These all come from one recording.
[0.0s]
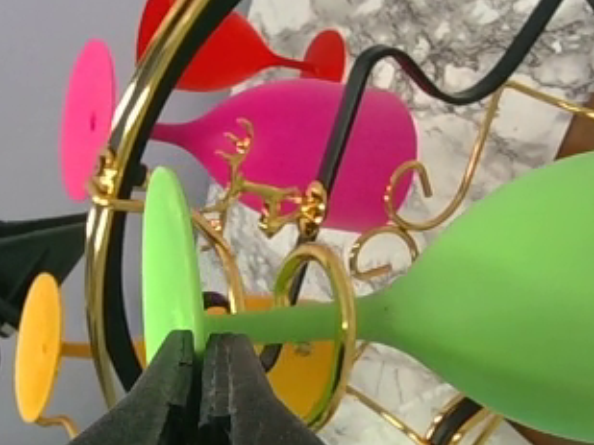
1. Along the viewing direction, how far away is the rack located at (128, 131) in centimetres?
Roughly 24.9 cm.
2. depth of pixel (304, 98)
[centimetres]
Roughly 38.4 cm.
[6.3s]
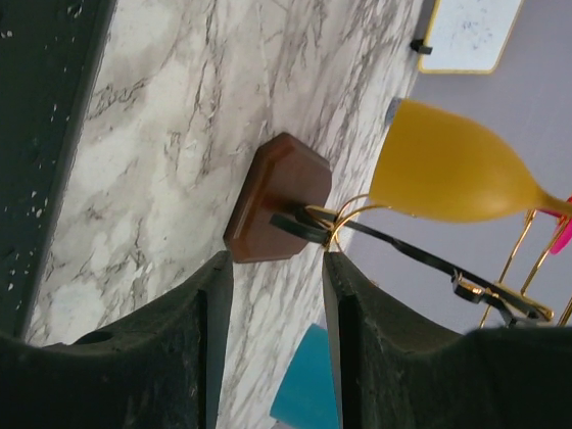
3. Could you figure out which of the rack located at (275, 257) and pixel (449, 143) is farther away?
The rack located at (275, 257).
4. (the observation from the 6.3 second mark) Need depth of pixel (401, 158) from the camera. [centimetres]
Roughly 26.4 cm.
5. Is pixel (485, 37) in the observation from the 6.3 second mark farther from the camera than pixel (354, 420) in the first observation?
Yes.
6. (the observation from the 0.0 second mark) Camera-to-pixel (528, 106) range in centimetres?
Roughly 48.8 cm.
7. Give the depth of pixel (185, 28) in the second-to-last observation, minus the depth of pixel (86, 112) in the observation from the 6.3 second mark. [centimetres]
4.7 cm.
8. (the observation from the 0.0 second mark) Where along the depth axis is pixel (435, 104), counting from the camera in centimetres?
Roughly 56.5 cm.
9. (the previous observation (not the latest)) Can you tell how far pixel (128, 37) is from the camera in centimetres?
Roughly 84.2 cm.
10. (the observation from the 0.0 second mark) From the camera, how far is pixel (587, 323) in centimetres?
Roughly 16.9 cm.
